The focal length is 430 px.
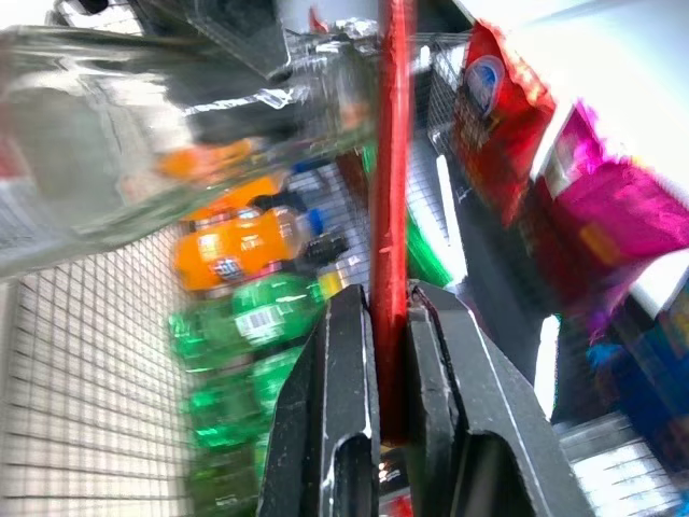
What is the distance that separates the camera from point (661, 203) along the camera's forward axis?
0.279 m

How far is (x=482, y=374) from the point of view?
6.5cm

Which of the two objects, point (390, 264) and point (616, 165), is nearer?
point (390, 264)

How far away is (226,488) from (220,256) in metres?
0.210

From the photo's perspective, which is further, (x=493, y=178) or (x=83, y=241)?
(x=493, y=178)

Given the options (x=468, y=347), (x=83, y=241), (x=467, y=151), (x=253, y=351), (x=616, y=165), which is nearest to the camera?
(x=468, y=347)

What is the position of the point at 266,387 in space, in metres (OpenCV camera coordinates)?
(-0.059, 0.107, 0.343)

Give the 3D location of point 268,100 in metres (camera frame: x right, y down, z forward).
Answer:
(-0.016, -0.036, 0.098)

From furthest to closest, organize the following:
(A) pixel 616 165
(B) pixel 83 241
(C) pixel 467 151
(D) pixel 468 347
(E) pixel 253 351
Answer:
1. (C) pixel 467 151
2. (E) pixel 253 351
3. (A) pixel 616 165
4. (B) pixel 83 241
5. (D) pixel 468 347

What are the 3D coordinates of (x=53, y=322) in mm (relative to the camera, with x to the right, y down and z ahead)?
(-159, 37, 232)

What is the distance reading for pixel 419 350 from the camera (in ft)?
0.228

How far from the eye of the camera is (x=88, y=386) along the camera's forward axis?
0.811 ft

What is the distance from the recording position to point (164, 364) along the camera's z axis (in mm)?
358

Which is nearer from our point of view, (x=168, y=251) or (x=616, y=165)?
(x=616, y=165)

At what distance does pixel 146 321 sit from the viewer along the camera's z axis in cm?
35.2

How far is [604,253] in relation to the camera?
31.0 cm

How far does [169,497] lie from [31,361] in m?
0.158

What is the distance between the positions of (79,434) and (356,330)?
0.742ft

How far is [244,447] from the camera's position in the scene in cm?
31.5

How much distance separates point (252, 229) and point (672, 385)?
0.377 meters

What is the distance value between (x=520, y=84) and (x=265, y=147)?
1.145ft

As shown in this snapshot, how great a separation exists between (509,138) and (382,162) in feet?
1.183

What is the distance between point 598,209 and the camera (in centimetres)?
30.7
